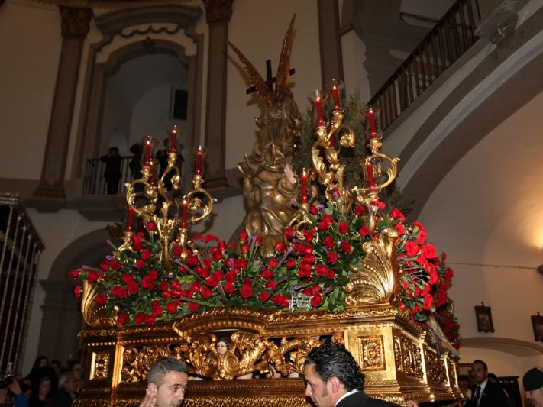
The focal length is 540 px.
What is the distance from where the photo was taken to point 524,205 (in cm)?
813

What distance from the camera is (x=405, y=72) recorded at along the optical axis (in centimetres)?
800

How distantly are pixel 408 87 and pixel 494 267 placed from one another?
3554mm

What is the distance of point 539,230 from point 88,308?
7622mm

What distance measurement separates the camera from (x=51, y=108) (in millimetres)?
12110

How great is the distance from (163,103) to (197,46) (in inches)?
144

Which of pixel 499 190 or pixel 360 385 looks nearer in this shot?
pixel 360 385

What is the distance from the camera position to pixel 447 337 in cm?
587

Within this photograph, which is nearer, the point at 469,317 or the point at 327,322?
the point at 327,322

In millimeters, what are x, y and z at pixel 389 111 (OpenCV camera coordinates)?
(1803, -1407, 8231)

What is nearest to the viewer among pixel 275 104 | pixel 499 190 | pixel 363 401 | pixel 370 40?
pixel 363 401

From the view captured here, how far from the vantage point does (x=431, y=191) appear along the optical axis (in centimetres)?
768

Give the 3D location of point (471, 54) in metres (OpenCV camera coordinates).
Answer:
(2.33, -1.74, 6.29)

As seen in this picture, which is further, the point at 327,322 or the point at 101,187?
the point at 101,187

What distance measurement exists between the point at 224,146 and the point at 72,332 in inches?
186

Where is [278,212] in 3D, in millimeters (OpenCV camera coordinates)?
(58, 76, 4511)

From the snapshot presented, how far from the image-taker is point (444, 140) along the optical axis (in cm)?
678

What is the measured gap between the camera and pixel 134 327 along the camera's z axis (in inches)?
131

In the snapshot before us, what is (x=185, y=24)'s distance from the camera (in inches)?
507

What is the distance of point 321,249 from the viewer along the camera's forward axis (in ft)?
9.81

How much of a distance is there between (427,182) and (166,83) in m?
10.0

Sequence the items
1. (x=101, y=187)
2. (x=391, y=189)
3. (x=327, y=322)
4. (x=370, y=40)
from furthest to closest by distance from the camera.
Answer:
(x=101, y=187) → (x=370, y=40) → (x=391, y=189) → (x=327, y=322)

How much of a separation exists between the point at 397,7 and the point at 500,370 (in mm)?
7171
